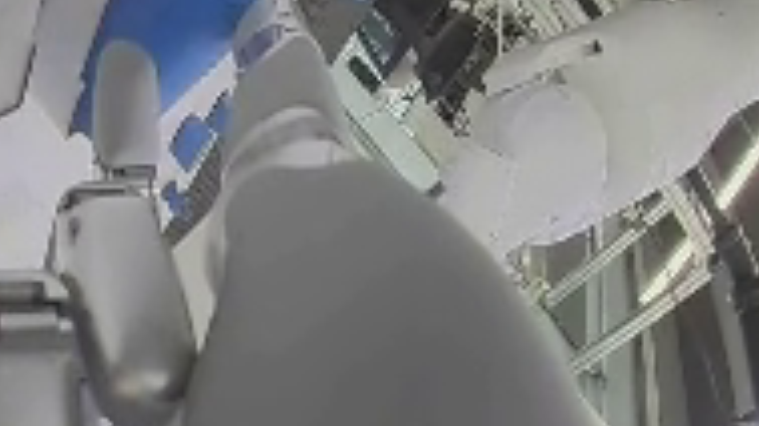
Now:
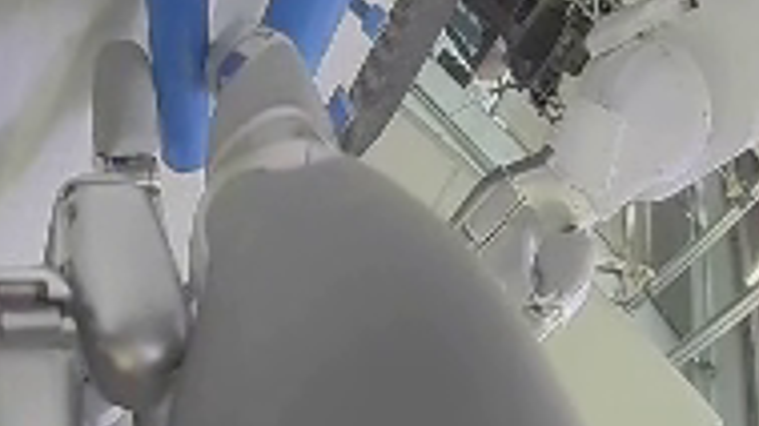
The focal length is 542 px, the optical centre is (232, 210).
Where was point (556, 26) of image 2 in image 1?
[466, 42]
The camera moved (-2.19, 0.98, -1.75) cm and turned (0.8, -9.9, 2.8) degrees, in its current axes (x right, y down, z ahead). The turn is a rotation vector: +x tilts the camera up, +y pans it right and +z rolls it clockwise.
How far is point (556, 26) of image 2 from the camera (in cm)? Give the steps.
Same point in image 1: (466, 42)
Lens distortion: too large to triangulate
Estimated depth: about 161.9 cm
